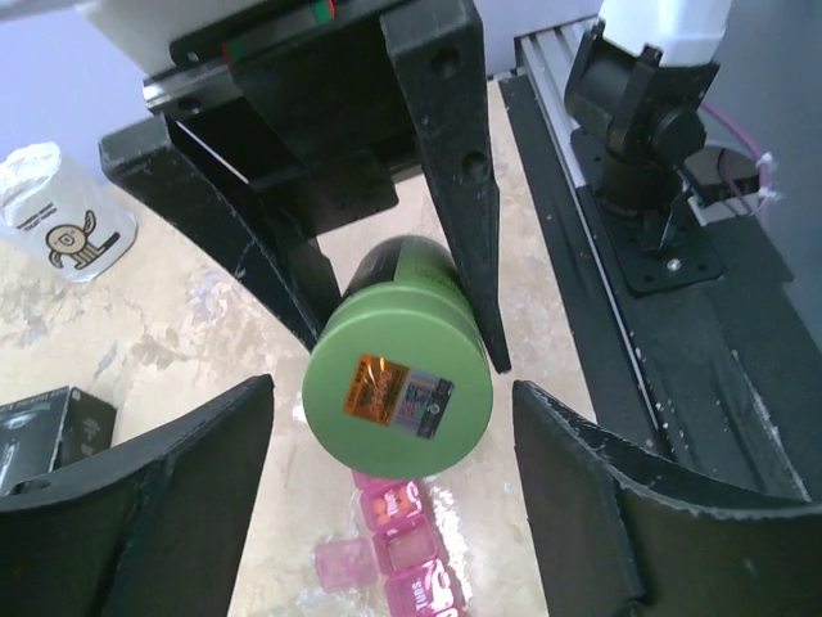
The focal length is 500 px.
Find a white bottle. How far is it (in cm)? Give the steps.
Location: (61, 217)
Edge pixels: (24, 251), (90, 176)
Size in pixels = √((90 - 24)² + (251 - 176)²) = 100 px
True size ≈ 10.4 cm
Depth = focal length · true size / size in pixels = 500 · 10.4 / 100 = 52.0 cm
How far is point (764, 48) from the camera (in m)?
0.495
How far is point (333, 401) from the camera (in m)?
0.127
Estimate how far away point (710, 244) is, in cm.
39.0
